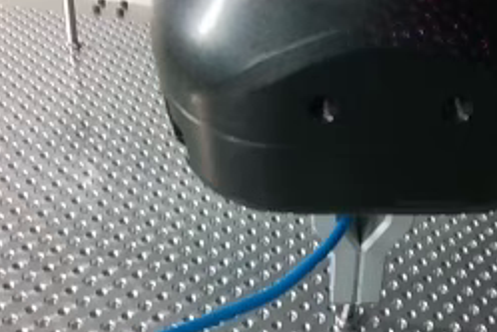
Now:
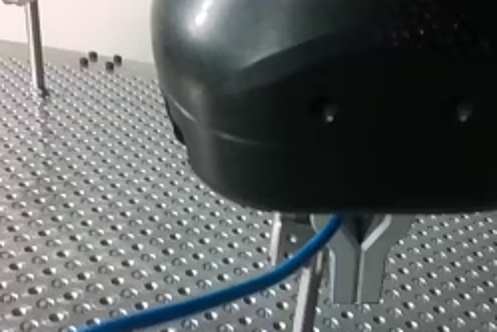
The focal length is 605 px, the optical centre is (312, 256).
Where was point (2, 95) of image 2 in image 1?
[44, 51]
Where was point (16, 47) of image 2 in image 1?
out of view
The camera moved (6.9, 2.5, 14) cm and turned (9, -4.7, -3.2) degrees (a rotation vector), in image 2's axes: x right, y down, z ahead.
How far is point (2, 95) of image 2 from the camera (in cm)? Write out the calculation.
Match in image 1: (44, 51)
Lens distortion: small
Corrected for the turn = (44, 51) rotated by (-9, 4.7, 3.2) degrees = (119, 145)
Parallax in x = 119 - 2 = 117 px
Pixels from centre = 119 - 312 = -193 px
Depth = (focal length * move right - pixels from centre * move ahead) / parallax = (605 * 6.9 - (-193) * 14) / 117 = (4174.5 - (-2702)) / 117 = 6876.5 / 117 = 58.8 cm
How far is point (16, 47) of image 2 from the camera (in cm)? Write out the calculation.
Match in image 1: out of view, so can't triangulate
Depth: about 72.4 cm
